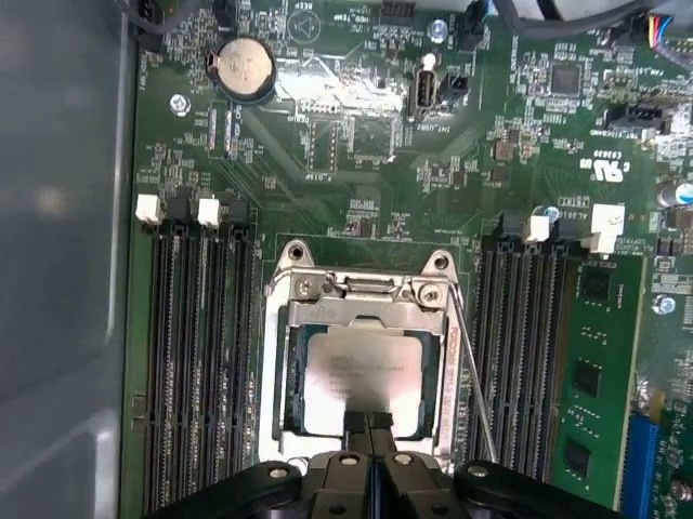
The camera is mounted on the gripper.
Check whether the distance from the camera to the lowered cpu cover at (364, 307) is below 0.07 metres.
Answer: no
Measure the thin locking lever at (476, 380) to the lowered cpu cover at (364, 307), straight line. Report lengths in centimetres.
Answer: 5.4 centimetres
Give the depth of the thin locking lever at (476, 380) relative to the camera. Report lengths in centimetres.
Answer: 16.8 centimetres
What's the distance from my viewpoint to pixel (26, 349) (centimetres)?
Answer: 11.2 centimetres
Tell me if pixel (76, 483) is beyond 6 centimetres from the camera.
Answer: yes
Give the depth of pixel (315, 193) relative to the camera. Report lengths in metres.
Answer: 0.163 metres
